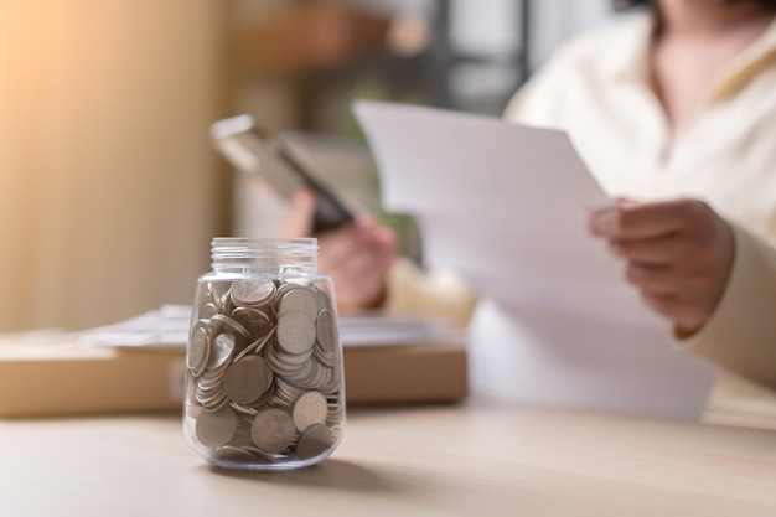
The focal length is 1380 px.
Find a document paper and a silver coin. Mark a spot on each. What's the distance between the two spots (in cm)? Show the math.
Document paper: at (531, 260), depth ~ 94.8 cm
Silver coin: at (198, 347), depth ~ 64.8 cm
Gap in the image plane ~ 19.1 cm
Depth gap = 94.8 - 64.8 = 30.0 cm
Straight-line distance = sqrt(gap in the image plane**2 + depth gap**2) = sqrt(19.1**2 + 30.0**2) = 35.6 cm
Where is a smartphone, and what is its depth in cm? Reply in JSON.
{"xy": [280, 169], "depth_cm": 103.0}
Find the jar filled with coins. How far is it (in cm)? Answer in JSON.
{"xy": [263, 357], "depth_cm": 63.3}
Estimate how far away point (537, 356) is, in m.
1.083
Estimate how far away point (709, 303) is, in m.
0.835
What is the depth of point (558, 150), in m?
0.774
